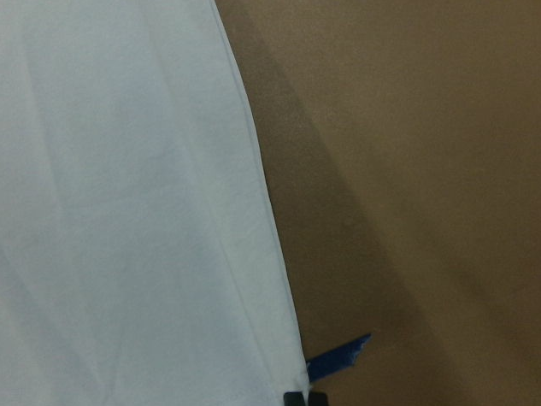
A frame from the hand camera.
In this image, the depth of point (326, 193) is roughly 21.9cm.
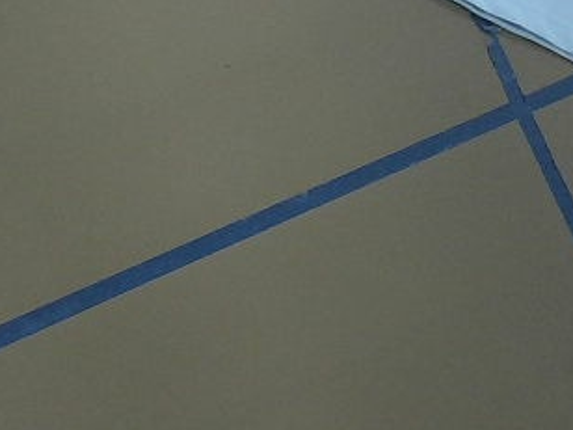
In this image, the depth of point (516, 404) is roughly 45.9cm.
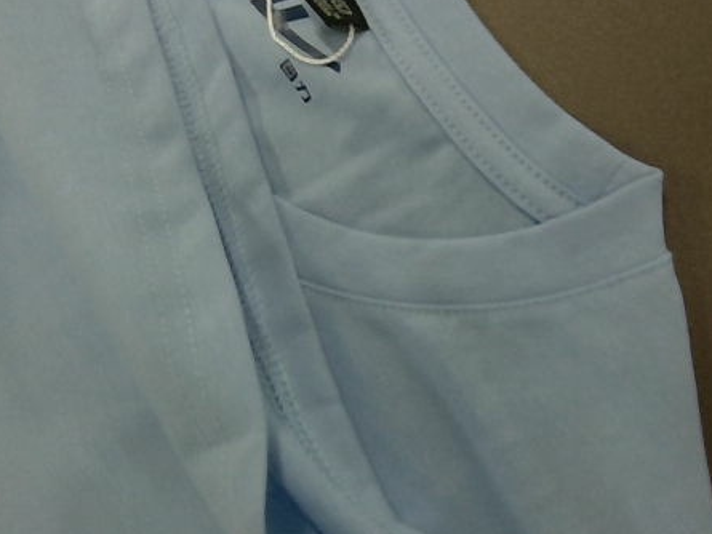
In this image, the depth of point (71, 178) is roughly 22.8cm.
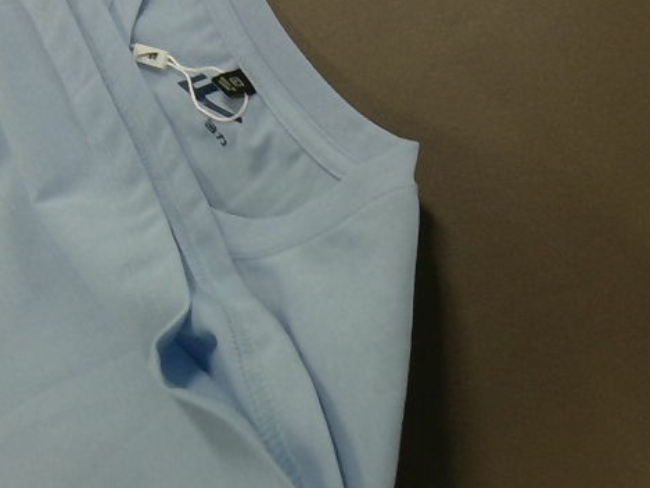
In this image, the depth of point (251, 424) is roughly 22.6cm.
